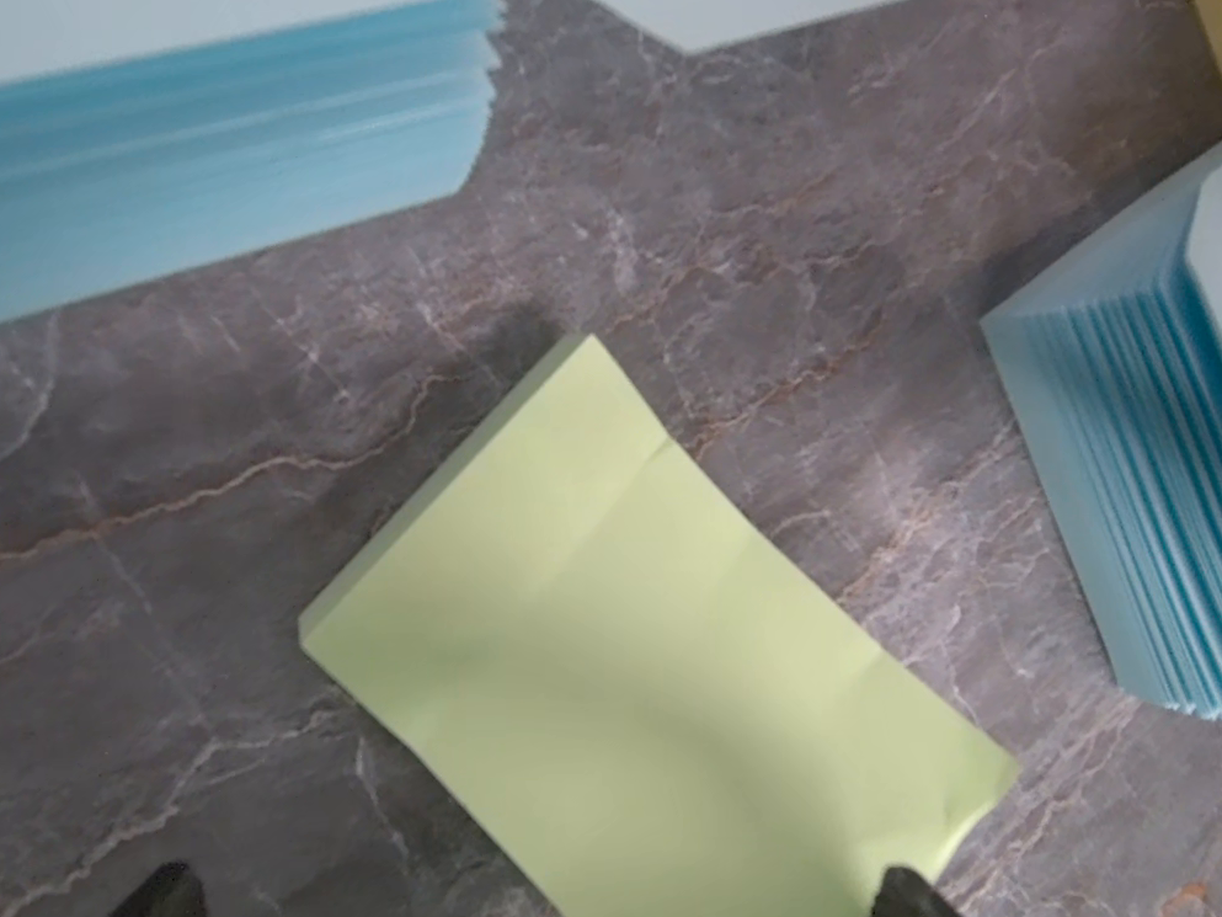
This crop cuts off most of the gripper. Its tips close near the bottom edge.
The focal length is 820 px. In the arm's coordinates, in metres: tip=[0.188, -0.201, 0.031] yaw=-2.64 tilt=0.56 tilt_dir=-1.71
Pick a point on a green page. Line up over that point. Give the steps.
Green page: at (566, 579)
Spot straight below the gripper: (469, 824)
Offset right in the picture ≈ 0.008 m
Offset up in the picture ≈ 0.034 m
Picture right, in the arm's axes = (cos(yaw), sin(yaw)) = (cos(-2.64), sin(-2.64)) = (-0.877, -0.481)
Picture up, in the arm's axes = (-sin(yaw), cos(yaw)) = (0.481, -0.877)
Move = offset right × picture right + offset up × picture up = 0.008 × (-0.877, -0.481) + 0.034 × (0.481, -0.877) = (0.009, -0.034) m
Goal = tip + move = (0.188, -0.201) + (0.009, -0.034) = (0.197, -0.235) m
Distance to move = √(0.009² + (-0.034)²) = 0.035 m
Already lined up (within 0.02 m)? 0.035 ≥ 0.02, so no
